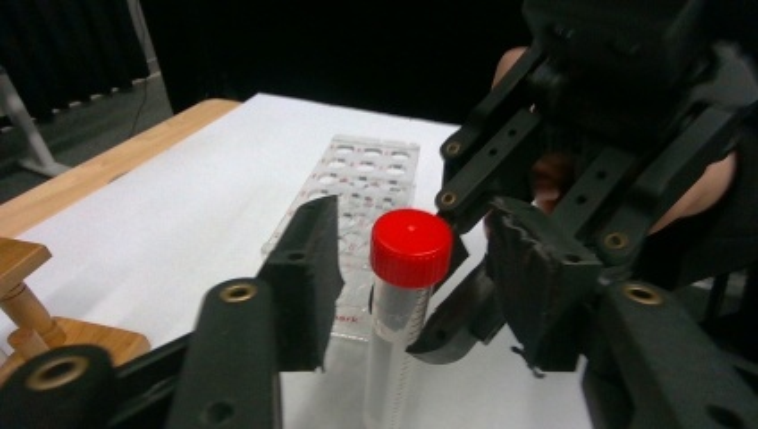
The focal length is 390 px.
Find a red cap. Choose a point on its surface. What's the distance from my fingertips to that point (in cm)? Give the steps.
Where the fingertips would meet: pixel (414, 237), depth ≈ 11.2 cm
Red cap: pixel (412, 236), depth ≈ 10.0 cm
Forward = object depth - fingertip depth = 10.0 - 11.2 = -1.2 cm
Right of the fingertips ≈ -0.2 cm
Down from the fingertips ≈ -0.1 cm
Distance = sqrt(forward^2 + right^2 + down^2) = sqrt((-1.2)^2 + (-0.2)^2 + (-0.1)^2) = 1.2 cm
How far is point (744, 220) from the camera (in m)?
0.16
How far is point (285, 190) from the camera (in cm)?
40.6
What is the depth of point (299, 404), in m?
0.23
